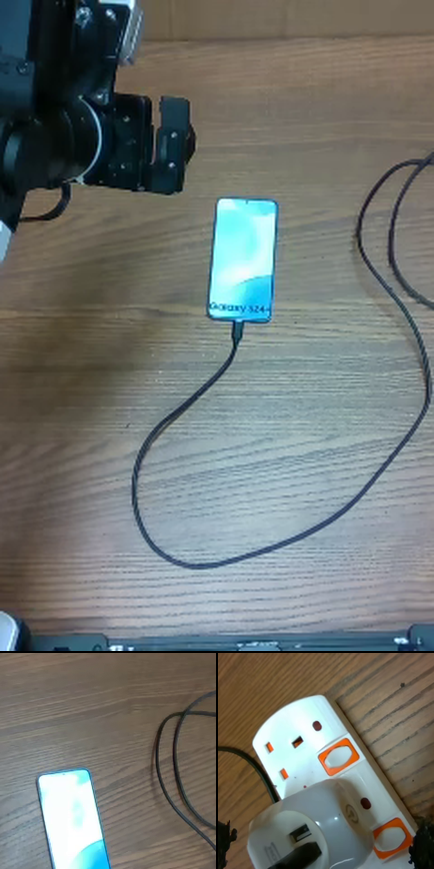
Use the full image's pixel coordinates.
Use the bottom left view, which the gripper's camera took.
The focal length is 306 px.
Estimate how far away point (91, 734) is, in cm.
45.0
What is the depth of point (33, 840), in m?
0.40
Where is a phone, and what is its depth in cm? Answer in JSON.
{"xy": [74, 829], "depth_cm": 40.7}
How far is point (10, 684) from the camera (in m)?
0.44
